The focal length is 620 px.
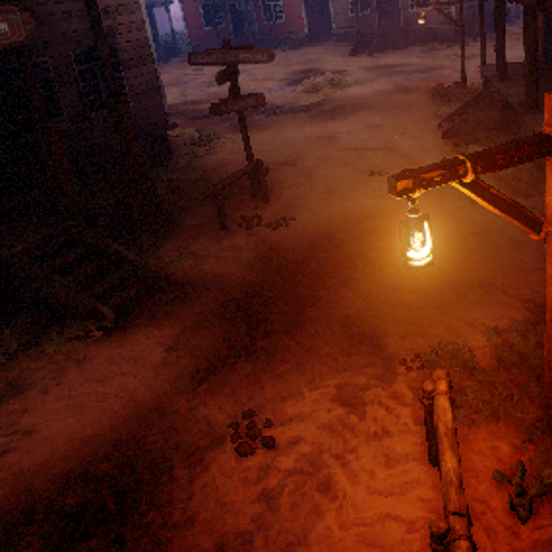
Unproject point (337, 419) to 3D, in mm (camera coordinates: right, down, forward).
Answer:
(717, 1495, 6856)

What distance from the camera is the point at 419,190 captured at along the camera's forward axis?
4227 millimetres

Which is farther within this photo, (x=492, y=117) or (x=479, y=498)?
(x=492, y=117)

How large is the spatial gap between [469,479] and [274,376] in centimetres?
279

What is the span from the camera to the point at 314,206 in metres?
12.7

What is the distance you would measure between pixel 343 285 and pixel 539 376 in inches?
139

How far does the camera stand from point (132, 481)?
674 centimetres

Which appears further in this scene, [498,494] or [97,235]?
[97,235]

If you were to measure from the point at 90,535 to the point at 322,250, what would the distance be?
5.82 m

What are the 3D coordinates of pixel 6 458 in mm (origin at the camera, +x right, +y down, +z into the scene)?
(-2764, 1861, 7477)

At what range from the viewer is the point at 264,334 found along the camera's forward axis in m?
8.70

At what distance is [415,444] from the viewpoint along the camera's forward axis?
6.27 meters

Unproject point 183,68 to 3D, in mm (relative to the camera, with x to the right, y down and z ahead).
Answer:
(-5154, -12125, 35987)

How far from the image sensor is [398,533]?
5428 mm

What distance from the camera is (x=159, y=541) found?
19.6ft

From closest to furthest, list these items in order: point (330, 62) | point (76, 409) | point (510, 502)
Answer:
point (510, 502) < point (76, 409) < point (330, 62)

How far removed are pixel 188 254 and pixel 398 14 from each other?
113 ft

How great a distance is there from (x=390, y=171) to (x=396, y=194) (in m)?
10.1

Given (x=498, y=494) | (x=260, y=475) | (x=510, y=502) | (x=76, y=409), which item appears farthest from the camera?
(x=76, y=409)

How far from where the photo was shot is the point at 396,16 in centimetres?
3948

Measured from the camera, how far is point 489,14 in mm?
33787

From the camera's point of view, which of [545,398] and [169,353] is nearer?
[545,398]

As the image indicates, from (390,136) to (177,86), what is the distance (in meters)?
16.3
